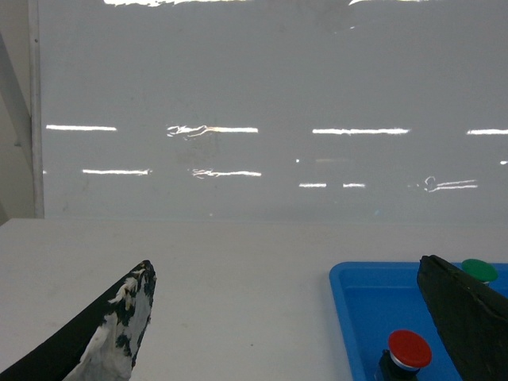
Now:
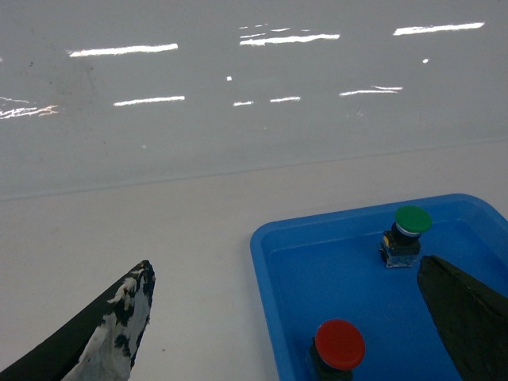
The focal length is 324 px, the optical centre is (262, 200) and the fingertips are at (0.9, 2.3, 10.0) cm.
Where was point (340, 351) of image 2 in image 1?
[410, 352]
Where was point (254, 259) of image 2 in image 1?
[332, 287]
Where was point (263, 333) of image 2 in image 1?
[336, 347]
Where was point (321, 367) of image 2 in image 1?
[391, 372]
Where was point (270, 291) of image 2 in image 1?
[346, 311]
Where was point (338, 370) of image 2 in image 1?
[407, 371]
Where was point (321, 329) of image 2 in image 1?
[392, 335]
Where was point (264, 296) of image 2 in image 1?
[341, 316]
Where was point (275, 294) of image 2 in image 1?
[350, 317]
